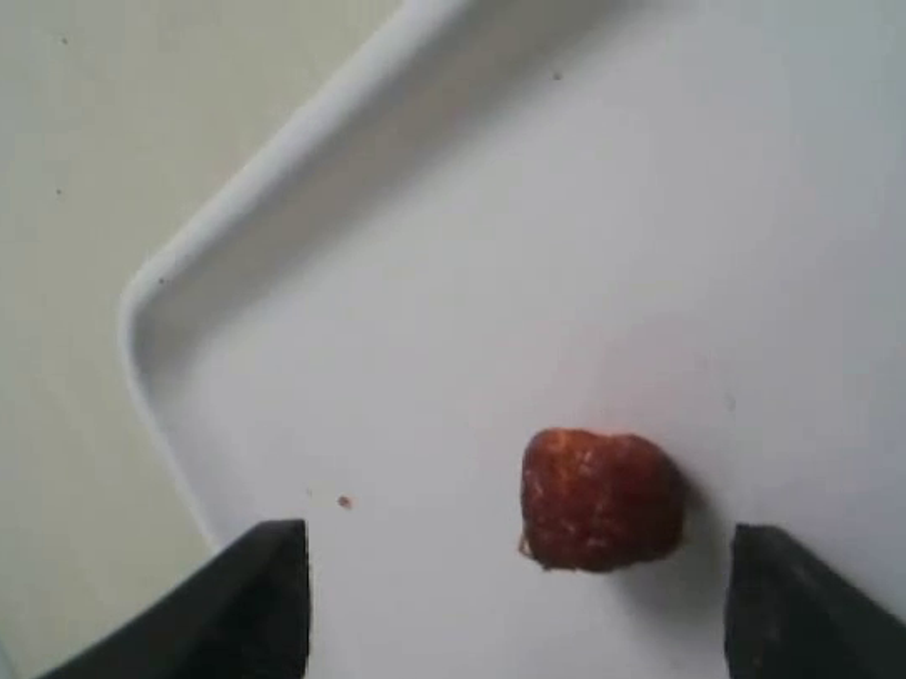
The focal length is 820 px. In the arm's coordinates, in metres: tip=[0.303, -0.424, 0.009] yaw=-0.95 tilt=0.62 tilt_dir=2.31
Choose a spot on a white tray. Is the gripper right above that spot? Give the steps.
White tray: pixel (743, 234)
Where the gripper would land: (551, 560)
Gap right in the image ≈ 0.015 m
Gap up in the image ≈ 0.048 m
Image right, in the arm's axes = (cos(yaw), sin(yaw)) = (cos(-0.95), sin(-0.95)) = (0.582, -0.813)
Image up, in the arm's axes = (-sin(yaw), cos(yaw)) = (0.813, 0.582)
Move = gap right × image right + gap up × image up = 0.015 × (0.582, -0.813) + 0.048 × (0.813, 0.582) = (0.048, 0.016) m
Goal = tip + move = (0.303, -0.424) + (0.048, 0.016) = (0.351, -0.408) m
Distance to move = √(0.048² + 0.016²) = 0.051 m
Lined up (within 0.02 m)? 0.051 ≥ 0.02, so no
